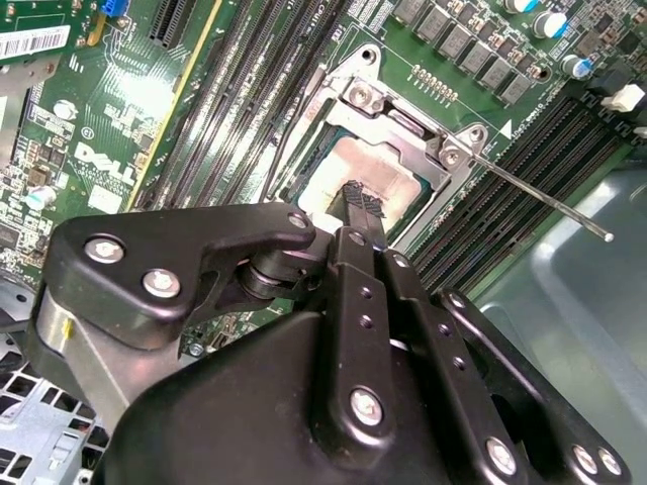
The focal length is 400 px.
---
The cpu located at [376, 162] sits 166mm from the camera.
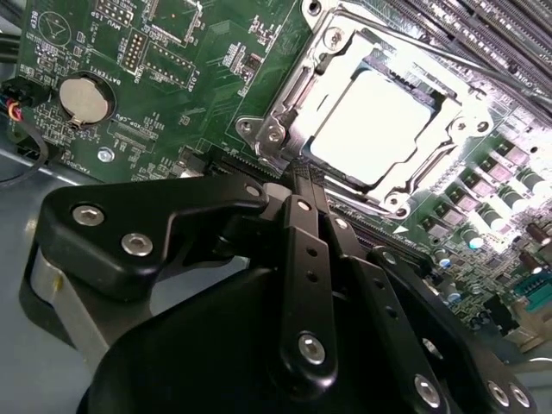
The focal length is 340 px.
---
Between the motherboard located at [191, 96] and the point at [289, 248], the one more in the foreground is the point at [289, 248].
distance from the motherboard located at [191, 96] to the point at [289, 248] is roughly 94mm
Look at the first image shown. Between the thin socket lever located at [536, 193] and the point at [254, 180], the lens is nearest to the thin socket lever located at [536, 193].
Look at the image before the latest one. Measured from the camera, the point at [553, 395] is 96mm away.
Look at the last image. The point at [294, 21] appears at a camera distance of 133mm.
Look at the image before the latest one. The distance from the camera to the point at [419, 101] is 161mm.
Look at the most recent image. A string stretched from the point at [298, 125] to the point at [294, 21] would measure 41mm.
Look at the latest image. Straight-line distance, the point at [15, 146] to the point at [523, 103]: 230mm.
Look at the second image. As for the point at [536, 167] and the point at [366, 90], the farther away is the point at [536, 167].
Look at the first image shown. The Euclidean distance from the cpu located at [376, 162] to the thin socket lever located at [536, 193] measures 62mm.
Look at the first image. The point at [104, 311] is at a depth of 65mm.
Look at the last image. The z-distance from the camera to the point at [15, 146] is 157mm.
